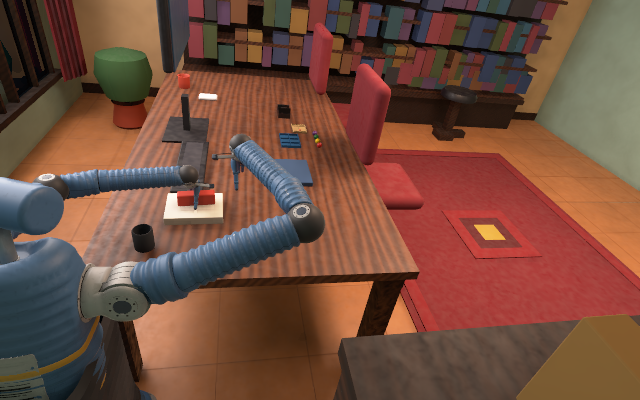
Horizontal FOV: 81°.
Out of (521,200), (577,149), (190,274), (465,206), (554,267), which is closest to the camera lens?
(190,274)

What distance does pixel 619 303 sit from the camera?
9.124ft

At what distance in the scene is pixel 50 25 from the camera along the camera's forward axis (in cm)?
334.3

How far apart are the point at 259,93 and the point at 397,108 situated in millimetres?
2365

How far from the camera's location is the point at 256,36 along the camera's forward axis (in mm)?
4110

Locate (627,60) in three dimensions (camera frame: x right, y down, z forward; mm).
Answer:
(3710, -1683, 4548)

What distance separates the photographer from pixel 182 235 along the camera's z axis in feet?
5.49

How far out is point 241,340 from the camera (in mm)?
2138

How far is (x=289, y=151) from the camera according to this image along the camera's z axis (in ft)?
8.02

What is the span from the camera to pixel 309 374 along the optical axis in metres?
2.03

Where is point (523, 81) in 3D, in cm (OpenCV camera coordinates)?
(271.0, -157.8, 502.0)

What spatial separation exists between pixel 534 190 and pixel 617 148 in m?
1.63

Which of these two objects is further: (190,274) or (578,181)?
(578,181)

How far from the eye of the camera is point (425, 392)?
0.66m

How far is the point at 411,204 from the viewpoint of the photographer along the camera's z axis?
2514 mm

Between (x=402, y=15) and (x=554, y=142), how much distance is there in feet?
9.51

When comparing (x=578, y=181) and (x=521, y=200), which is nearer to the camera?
(x=521, y=200)

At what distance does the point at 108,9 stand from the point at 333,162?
3.46 metres

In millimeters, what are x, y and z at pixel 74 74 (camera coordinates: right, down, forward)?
(-2409, -1232, 3699)

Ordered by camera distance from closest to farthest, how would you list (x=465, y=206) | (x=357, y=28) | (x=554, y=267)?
(x=554, y=267), (x=465, y=206), (x=357, y=28)

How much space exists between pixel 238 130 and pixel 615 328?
240.3 cm

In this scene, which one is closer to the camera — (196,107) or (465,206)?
(196,107)

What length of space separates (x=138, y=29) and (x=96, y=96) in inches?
37.69
